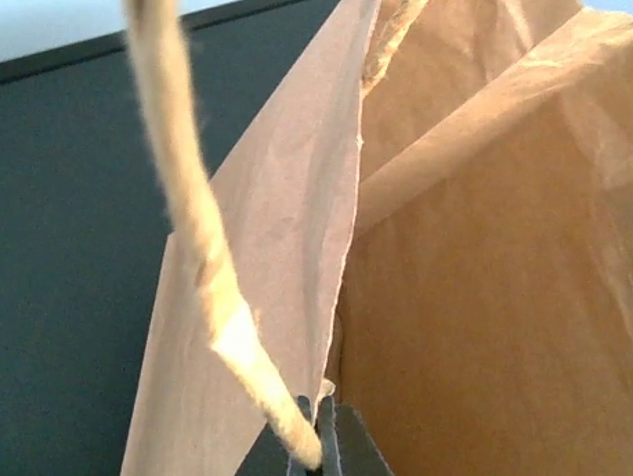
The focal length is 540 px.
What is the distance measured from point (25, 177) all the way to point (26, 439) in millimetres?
205

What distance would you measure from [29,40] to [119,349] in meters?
0.296

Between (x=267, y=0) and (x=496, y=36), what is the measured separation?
19.83 inches

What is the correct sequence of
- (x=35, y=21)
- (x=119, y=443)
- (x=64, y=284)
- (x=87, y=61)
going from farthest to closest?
(x=87, y=61) → (x=35, y=21) → (x=64, y=284) → (x=119, y=443)

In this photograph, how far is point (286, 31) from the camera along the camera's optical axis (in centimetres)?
60.9

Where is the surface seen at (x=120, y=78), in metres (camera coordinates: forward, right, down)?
(0.511, -0.185, -0.151)

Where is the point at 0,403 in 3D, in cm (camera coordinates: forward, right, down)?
(35.9, -21.3, 11.2)

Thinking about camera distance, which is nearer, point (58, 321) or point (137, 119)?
point (58, 321)

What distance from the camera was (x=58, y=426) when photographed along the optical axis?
0.364 m

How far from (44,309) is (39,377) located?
5.0 centimetres

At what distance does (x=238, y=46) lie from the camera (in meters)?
0.576

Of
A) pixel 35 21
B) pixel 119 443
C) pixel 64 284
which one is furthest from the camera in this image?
pixel 35 21

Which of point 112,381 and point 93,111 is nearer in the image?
point 112,381

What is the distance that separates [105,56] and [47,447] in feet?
1.163

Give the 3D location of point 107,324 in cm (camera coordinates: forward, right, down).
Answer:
(40.5, -15.8, 6.5)

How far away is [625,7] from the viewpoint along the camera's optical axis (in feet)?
2.204

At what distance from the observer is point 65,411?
369 millimetres

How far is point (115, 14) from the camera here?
52.1 centimetres

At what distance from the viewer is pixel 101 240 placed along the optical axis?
17.04 inches

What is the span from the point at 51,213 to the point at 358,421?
0.414 m

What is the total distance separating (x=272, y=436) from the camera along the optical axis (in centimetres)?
7.5

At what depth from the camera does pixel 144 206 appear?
0.458 metres

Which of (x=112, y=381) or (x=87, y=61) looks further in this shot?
(x=87, y=61)
